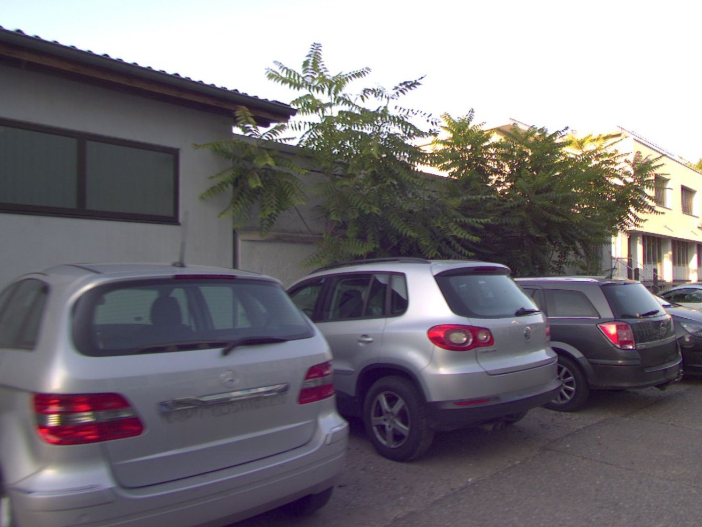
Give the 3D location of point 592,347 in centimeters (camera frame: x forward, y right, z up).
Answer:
(575, 263, -88)

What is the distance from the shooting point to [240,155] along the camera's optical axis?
26.7ft

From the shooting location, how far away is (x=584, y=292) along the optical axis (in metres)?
5.99

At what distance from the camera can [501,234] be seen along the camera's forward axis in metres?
11.0

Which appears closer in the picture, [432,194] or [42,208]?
[42,208]

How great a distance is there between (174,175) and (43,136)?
161cm

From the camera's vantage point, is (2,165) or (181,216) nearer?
(2,165)

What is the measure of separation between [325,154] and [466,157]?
3.81 m

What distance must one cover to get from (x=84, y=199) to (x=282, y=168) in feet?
8.73

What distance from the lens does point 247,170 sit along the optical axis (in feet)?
25.3

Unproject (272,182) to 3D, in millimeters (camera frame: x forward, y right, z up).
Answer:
(7905, -1173, 1148)

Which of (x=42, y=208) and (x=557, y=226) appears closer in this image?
(x=42, y=208)

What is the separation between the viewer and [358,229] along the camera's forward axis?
26.2 feet

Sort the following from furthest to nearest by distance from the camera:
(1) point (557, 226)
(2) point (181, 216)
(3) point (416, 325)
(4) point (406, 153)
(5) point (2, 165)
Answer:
(1) point (557, 226) → (4) point (406, 153) → (2) point (181, 216) → (5) point (2, 165) → (3) point (416, 325)

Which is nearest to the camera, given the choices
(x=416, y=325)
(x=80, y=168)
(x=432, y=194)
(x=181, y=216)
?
(x=416, y=325)

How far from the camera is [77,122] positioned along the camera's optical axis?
21.2 feet

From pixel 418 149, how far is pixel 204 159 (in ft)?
10.5

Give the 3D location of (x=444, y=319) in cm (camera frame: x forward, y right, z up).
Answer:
(416, 73, -42)

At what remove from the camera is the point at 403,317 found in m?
4.43

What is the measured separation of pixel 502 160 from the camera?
11.8m

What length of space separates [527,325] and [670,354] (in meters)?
2.69

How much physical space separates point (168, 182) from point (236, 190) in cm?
91

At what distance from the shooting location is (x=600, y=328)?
5.68 metres
